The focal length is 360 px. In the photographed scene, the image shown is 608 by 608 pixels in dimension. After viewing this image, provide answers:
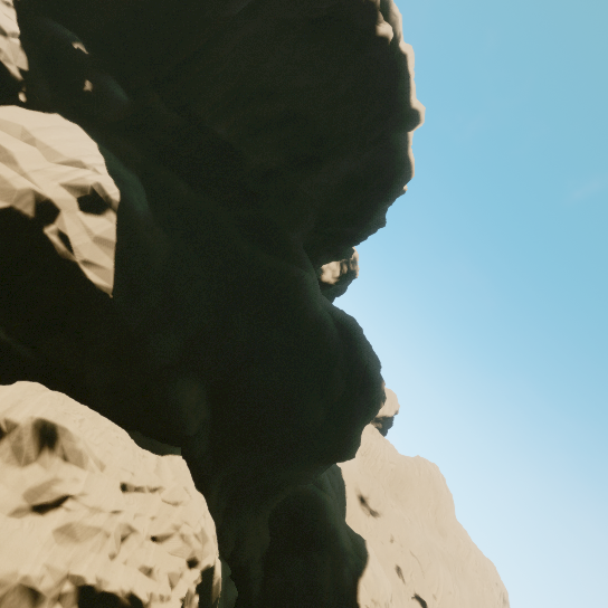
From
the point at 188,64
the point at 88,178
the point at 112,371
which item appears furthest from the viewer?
the point at 188,64

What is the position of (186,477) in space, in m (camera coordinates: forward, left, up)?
(16.01, 5.35, -7.84)

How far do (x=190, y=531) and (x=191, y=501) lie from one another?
110 cm

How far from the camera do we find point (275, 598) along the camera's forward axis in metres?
29.9

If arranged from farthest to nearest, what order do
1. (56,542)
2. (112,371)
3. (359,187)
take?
1. (359,187)
2. (112,371)
3. (56,542)

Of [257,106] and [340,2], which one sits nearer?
[340,2]

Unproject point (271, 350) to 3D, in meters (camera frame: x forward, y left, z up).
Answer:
(31.58, 2.98, -4.09)

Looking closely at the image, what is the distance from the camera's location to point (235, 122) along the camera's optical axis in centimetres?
2842

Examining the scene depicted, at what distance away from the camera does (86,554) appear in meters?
11.6

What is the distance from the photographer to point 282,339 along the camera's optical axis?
32.3m

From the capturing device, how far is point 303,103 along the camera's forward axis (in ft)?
90.9

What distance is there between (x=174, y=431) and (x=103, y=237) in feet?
42.0

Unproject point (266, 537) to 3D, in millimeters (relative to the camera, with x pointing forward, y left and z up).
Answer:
(31690, 3379, -20616)

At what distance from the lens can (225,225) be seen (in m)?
28.5

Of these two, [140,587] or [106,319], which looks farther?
[106,319]

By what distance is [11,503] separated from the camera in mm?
10316

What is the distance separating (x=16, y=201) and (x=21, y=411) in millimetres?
9850

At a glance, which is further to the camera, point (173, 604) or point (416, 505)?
point (416, 505)

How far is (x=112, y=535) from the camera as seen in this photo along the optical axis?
12.4 meters

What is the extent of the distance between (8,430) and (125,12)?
24.7m

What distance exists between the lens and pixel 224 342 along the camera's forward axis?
1119 inches

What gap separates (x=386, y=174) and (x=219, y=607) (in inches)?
1548

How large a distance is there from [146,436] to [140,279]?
9.92m
